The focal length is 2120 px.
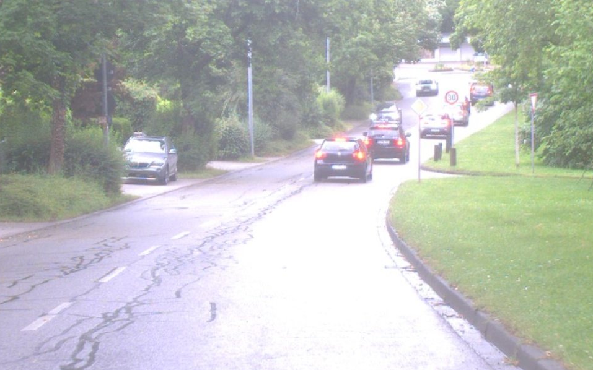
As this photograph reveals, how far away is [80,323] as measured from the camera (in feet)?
55.9

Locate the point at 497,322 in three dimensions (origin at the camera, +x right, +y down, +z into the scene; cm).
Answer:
(160, 109, 1694)

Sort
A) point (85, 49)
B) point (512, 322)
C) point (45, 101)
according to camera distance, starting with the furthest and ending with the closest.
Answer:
1. point (45, 101)
2. point (85, 49)
3. point (512, 322)

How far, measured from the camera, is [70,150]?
5451 centimetres

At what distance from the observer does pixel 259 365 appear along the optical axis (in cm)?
1391

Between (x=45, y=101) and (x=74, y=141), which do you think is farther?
(x=45, y=101)

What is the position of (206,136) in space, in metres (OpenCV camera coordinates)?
(-3.31, -1.76, 77.96)

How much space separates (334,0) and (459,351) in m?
62.1

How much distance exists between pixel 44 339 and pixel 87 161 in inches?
1560

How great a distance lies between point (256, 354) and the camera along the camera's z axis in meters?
14.7

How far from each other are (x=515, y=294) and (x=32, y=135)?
128 feet

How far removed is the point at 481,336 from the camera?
16.4 metres

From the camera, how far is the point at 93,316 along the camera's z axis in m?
17.8

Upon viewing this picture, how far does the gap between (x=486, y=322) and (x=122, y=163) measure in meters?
38.6

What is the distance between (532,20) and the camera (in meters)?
63.5

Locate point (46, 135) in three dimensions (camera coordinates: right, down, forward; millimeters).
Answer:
(-6516, -1292, 55234)

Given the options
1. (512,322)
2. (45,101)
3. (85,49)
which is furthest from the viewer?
(45,101)

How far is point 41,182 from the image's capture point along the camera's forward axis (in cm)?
4939

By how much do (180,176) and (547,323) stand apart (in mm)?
55388

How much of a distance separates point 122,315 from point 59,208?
98.6 ft

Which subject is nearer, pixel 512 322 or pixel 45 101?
pixel 512 322

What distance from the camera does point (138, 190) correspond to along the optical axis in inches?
2346
